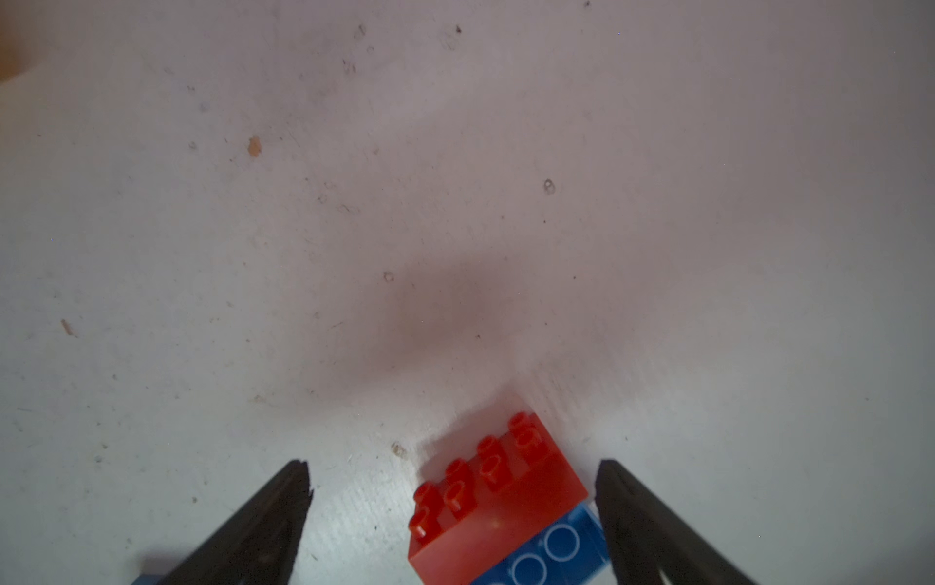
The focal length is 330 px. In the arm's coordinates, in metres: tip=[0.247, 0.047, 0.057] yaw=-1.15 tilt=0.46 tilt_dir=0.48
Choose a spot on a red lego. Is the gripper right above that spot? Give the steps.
Red lego: at (497, 500)
Going straight down, the gripper lands at: (449, 413)
Gap right in the picture ≈ 0.018 m
Gap up in the picture ≈ -0.018 m
Picture right, in the arm's axes = (cos(yaw), sin(yaw)) = (cos(-1.15), sin(-1.15)) = (0.408, -0.913)
Picture up, in the arm's axes = (-sin(yaw), cos(yaw)) = (0.913, 0.408)
Move = gap right × picture right + gap up × picture up = 0.018 × (0.408, -0.913) + (-0.018) × (0.913, 0.408) = (-0.009, -0.024) m
Goal = tip + move = (0.247, 0.047) + (-0.009, -0.024) = (0.238, 0.023) m
Distance to move = √((-0.009)² + (-0.024)²) = 0.026 m
Lined up (within 0.02 m)? 0.026 ≥ 0.02, so no
